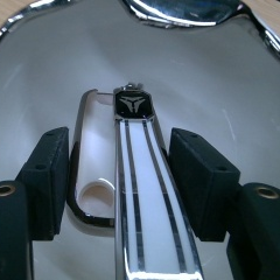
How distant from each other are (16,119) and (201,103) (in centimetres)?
9.1

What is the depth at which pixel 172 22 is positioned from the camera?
83 mm

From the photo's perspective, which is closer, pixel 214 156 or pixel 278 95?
pixel 214 156

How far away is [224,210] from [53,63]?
0.093 m

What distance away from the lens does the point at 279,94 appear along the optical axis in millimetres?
103

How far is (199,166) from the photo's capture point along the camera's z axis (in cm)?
8.1

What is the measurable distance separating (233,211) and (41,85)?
0.097 meters

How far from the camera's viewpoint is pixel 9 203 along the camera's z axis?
0.058 metres

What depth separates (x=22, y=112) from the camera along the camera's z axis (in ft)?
0.379

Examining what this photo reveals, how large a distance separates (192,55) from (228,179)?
6.5 centimetres

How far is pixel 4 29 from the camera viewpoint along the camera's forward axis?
0.290 ft

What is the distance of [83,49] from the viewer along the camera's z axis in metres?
0.118

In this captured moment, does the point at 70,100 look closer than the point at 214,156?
No

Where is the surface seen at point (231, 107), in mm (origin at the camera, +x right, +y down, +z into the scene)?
(41, -15, 122)

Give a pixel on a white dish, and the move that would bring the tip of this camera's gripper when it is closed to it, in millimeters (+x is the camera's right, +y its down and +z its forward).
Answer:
(214, 70), offset (42, -37, 6)

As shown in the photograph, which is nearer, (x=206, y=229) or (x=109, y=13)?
(x=206, y=229)

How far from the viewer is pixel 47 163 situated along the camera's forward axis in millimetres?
73

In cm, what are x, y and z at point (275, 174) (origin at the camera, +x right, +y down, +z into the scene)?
(5.1, 1.3, 10.7)
